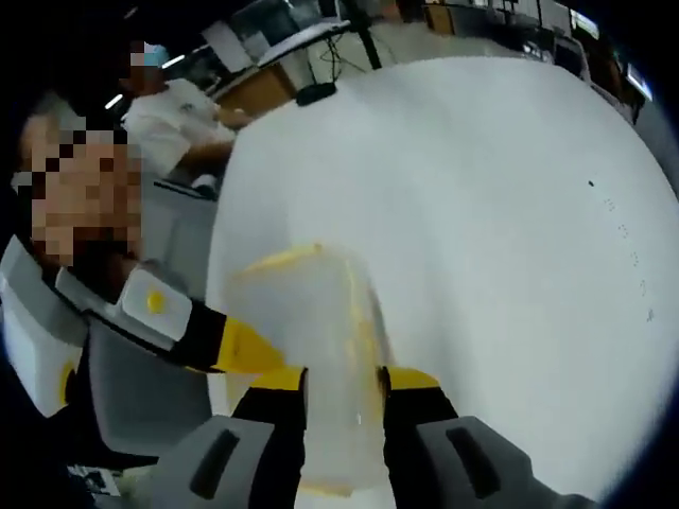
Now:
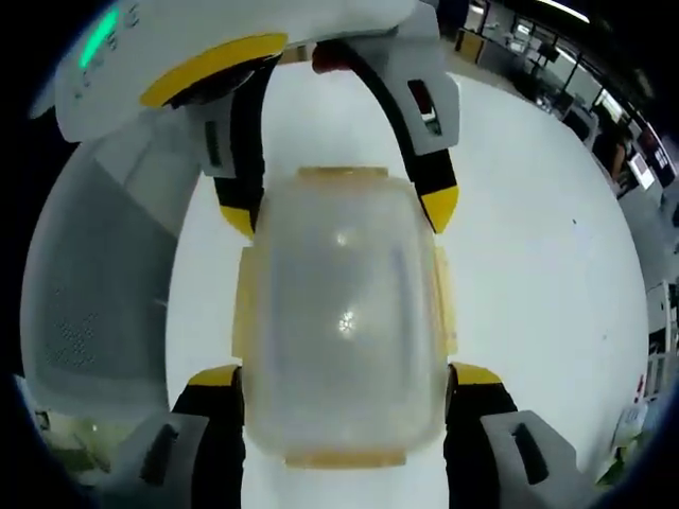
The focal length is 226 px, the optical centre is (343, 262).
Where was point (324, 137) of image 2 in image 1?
[295, 199]
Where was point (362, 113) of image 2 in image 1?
[327, 156]
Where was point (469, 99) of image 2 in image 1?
[440, 85]
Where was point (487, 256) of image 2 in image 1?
[475, 283]
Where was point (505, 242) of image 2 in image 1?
[499, 257]
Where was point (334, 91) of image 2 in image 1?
[301, 138]
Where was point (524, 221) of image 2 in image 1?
[524, 217]
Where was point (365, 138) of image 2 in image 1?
[331, 186]
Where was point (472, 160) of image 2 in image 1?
[450, 165]
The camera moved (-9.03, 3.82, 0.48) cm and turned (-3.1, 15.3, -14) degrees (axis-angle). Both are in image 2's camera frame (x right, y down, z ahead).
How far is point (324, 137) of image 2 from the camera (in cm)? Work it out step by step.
Same point in image 1: (295, 199)
Lens distortion: too large to triangulate
Estimated depth ≈ 26.0 cm
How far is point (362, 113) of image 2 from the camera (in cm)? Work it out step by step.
Same point in image 1: (327, 156)
Lens distortion: too large to triangulate
Estimated depth ≈ 28.4 cm
